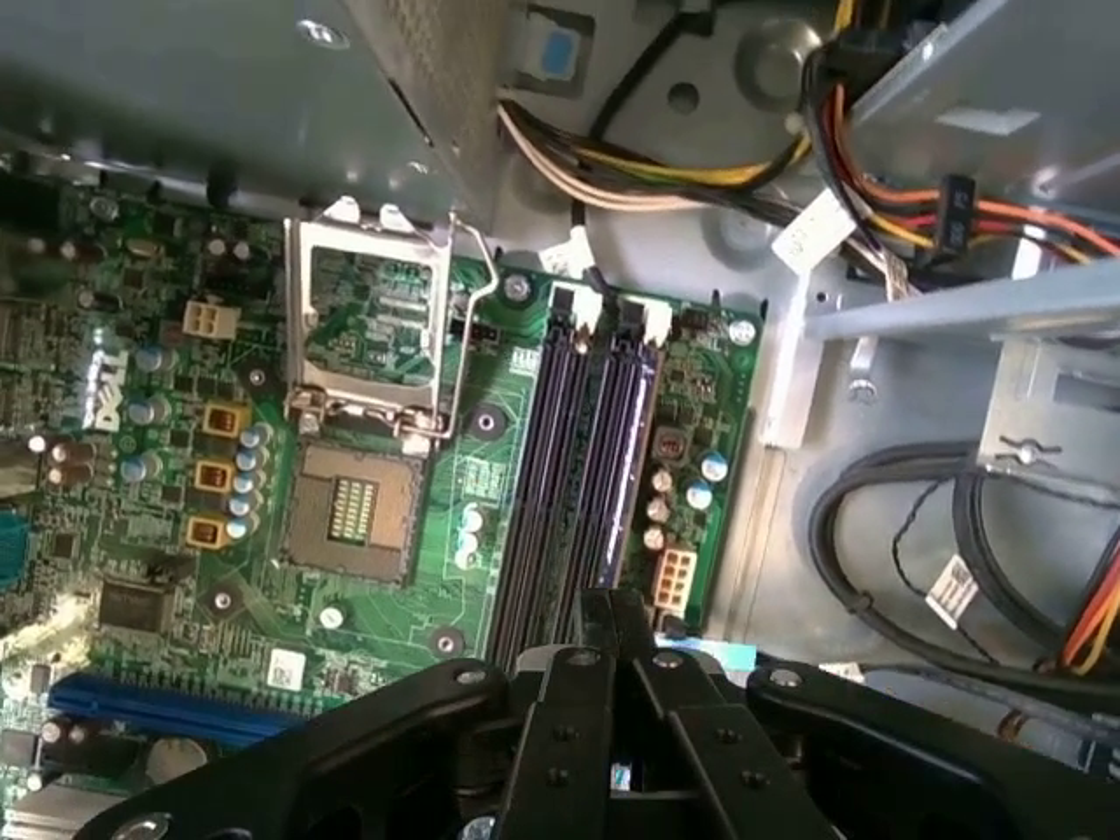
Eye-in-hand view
How much jaw opening does the square processor socket at (356, 499) require in meters? Leave out the unit.

0.041

Please tell me the depth of the square processor socket at (356, 499) as seen from the camera. Measure in meters. Leave out the unit.

0.224

